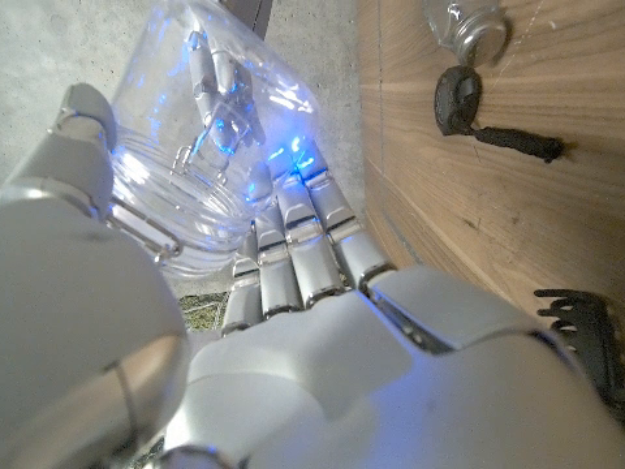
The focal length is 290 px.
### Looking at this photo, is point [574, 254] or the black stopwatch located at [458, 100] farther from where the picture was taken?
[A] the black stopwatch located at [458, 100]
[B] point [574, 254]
[A] the black stopwatch located at [458, 100]

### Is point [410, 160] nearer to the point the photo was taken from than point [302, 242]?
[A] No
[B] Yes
[A] No

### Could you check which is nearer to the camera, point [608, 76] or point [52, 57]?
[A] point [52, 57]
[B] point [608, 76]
[B] point [608, 76]

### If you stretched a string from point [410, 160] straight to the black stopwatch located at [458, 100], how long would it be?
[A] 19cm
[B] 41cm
[A] 19cm

